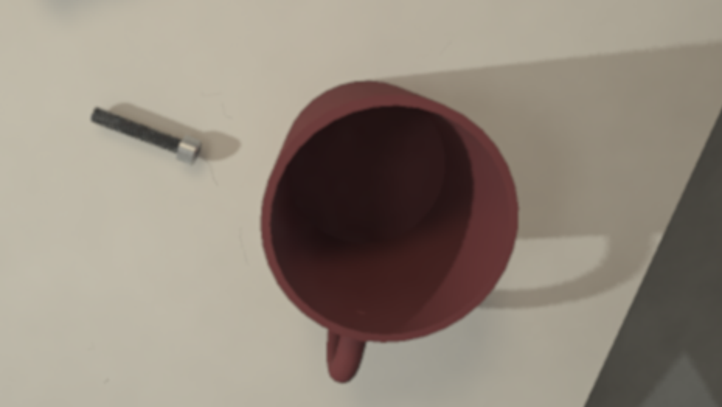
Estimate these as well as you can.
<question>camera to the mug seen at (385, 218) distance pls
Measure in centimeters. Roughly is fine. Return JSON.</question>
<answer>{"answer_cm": 26}</answer>
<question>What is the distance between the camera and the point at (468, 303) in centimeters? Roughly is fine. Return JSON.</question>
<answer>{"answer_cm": 18}</answer>
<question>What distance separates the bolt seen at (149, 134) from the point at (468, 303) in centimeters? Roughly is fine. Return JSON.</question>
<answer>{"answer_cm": 16}</answer>
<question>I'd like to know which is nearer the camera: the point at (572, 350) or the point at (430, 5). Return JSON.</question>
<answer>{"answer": "point at (430, 5)"}</answer>
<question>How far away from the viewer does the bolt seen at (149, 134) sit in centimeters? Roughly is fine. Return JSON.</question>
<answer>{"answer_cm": 24}</answer>
